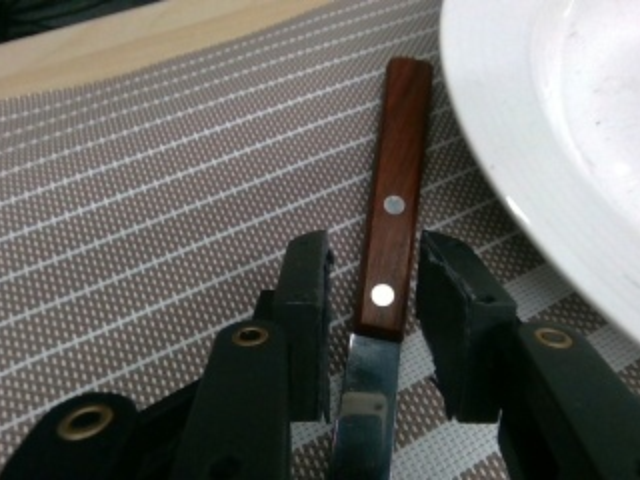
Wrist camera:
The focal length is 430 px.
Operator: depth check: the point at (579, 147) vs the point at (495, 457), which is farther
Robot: The point at (579, 147) is the farther one.
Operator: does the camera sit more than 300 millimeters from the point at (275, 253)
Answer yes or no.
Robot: No
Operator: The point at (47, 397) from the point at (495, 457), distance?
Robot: My estimate is 109 millimeters.
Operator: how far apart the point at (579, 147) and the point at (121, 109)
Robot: 154 millimeters or so.
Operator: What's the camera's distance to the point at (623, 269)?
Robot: About 89 millimeters from the camera.
